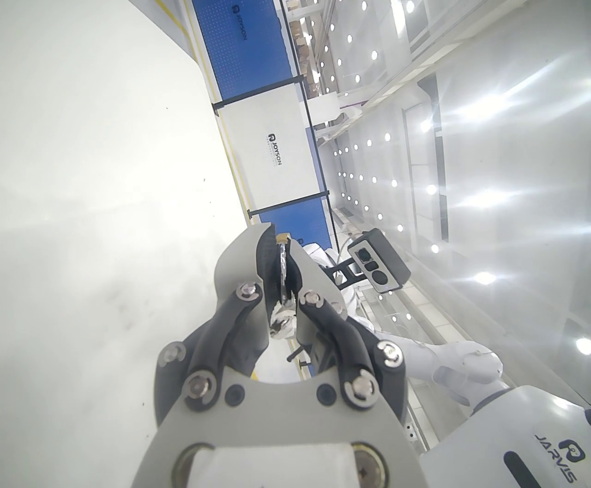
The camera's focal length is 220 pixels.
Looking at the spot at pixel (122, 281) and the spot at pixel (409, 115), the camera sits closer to the spot at pixel (122, 281).
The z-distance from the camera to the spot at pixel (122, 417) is 6.6 inches.
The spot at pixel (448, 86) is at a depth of 155.1 inches.
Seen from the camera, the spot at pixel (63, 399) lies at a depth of 5.1 inches.
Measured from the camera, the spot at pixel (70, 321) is 5.8 inches away.
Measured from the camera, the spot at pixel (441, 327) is 200.6 inches away.
